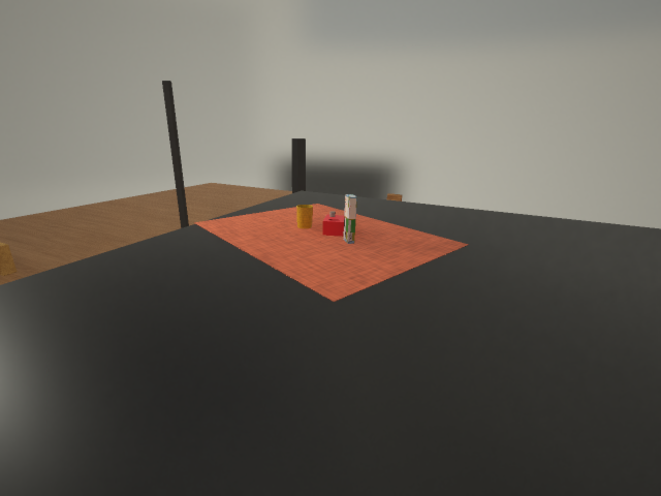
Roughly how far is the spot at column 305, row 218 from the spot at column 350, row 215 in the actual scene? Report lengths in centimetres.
14
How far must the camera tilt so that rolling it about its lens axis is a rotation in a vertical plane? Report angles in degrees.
20
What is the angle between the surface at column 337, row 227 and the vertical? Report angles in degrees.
1
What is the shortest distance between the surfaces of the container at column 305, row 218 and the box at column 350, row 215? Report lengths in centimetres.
10
